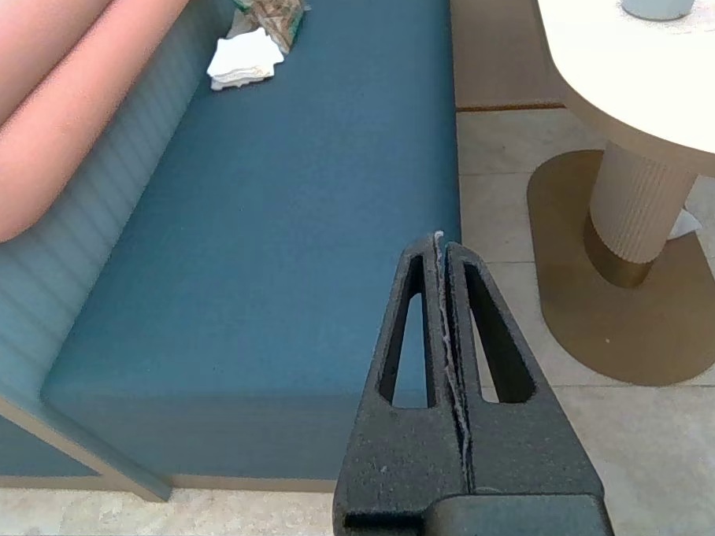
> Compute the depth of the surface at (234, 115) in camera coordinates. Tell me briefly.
The surface at (234, 115) appears at a camera distance of 0.935m.
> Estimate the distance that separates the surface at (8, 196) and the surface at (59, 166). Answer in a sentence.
The surface at (8, 196) and the surface at (59, 166) sit about 0.076m from each other.
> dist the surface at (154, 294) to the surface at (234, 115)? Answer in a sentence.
As the crow flies, the surface at (154, 294) to the surface at (234, 115) is 0.400m.
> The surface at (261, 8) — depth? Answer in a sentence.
The picture puts the surface at (261, 8) at a depth of 1.053m.
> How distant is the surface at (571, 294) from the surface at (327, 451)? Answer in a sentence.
The segment joining the surface at (327, 451) and the surface at (571, 294) has a length of 0.655m.
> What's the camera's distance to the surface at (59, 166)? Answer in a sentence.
The camera sees the surface at (59, 166) at a depth of 0.620m.
